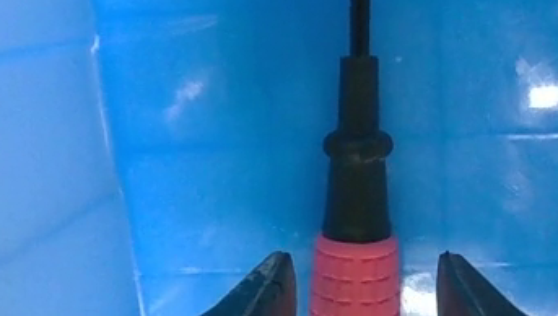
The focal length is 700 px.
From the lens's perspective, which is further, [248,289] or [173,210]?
[173,210]

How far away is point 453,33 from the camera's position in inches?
6.48

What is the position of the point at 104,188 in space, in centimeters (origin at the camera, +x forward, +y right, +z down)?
(18.3, -4.3, 0.8)

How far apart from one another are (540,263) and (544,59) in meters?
0.052

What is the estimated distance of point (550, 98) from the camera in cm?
16.3

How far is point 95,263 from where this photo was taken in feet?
0.578

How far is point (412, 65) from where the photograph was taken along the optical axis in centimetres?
16.8

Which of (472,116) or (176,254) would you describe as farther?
(176,254)

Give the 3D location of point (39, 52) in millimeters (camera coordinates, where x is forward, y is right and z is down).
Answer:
(158, -50, -22)

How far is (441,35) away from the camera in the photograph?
16.5cm

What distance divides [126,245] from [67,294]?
30mm

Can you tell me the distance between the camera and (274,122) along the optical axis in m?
0.179

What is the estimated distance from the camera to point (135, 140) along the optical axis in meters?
0.187

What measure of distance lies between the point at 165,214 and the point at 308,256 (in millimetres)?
39

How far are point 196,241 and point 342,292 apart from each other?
4.7 centimetres

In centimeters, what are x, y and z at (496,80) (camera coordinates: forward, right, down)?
(16.5, 5.3, -1.9)

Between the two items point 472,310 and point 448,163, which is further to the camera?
point 448,163

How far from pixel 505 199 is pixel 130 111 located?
0.319 feet

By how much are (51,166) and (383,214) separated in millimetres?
75

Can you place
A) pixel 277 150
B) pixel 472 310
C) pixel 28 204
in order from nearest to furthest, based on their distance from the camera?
pixel 472 310
pixel 28 204
pixel 277 150

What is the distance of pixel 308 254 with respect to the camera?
18.5cm

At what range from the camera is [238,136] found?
0.181 metres

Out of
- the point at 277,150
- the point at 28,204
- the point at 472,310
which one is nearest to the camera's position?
the point at 472,310
